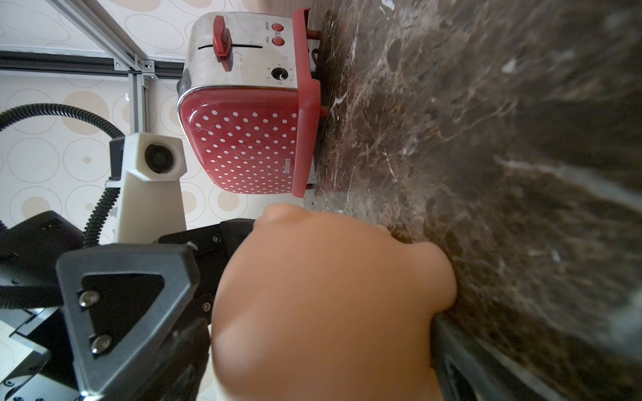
### Depth-wise, how much farther is point [202, 298] than point [166, 346] in mm? Number only.
91

### i need the depth for point [495, 46]
Give it in mm. Number only.
74

### Estimate the distance between the camera and point [501, 293]. Give it in mm. Number only.
75

### Which of point [408, 370] or point [419, 152] is the shorter distance from the camera?
point [408, 370]

### Could you tell me how far apart point [419, 152] and point [408, 370] really are in mm? Number only.
91

### In this picture, how far from the camera is point [457, 350] in mm? Number only.
76

